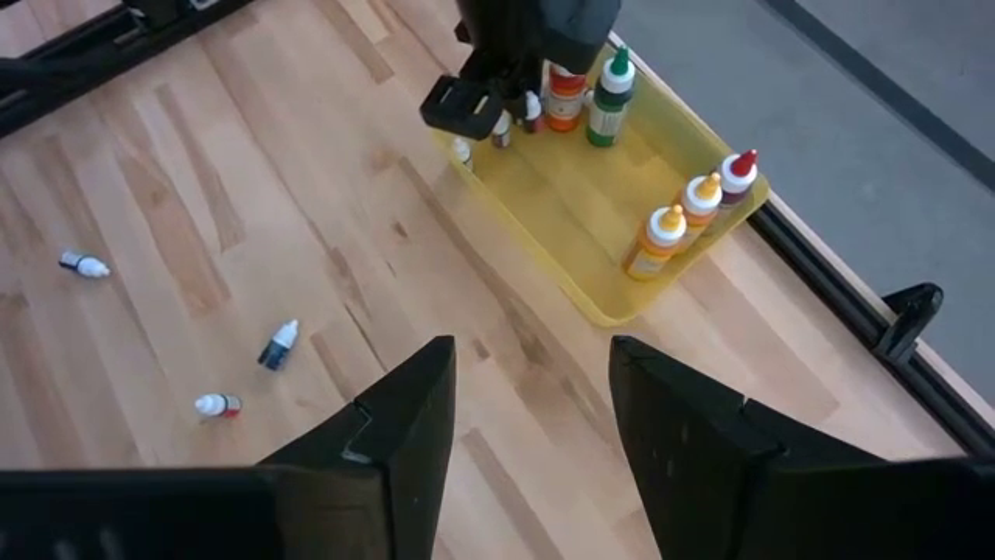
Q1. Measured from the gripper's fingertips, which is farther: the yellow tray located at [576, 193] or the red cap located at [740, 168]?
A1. the yellow tray

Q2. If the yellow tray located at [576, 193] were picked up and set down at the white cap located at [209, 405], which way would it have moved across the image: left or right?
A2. left

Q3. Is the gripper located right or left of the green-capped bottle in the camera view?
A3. left

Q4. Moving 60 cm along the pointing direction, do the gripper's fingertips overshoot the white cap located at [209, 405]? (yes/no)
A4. yes

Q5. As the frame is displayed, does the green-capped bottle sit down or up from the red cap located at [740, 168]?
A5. up

